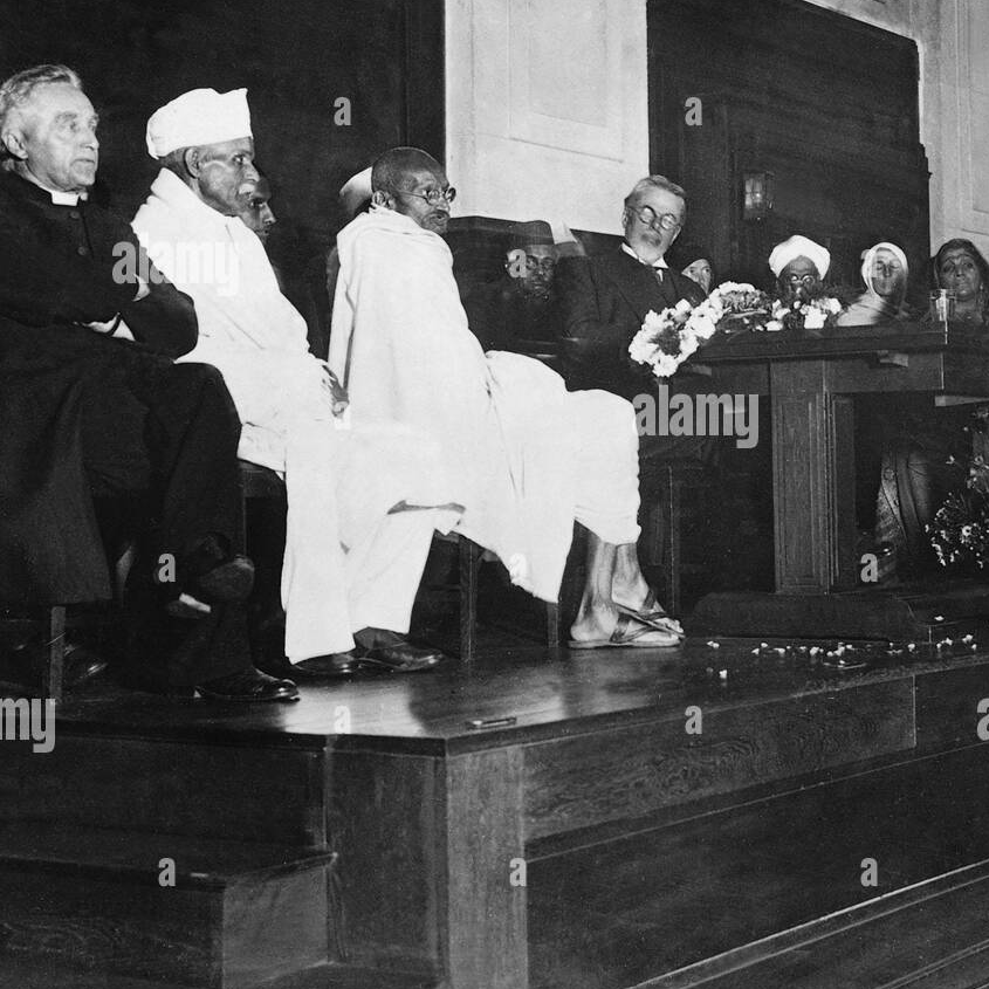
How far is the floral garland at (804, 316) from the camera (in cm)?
508.6
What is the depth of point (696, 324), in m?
4.895
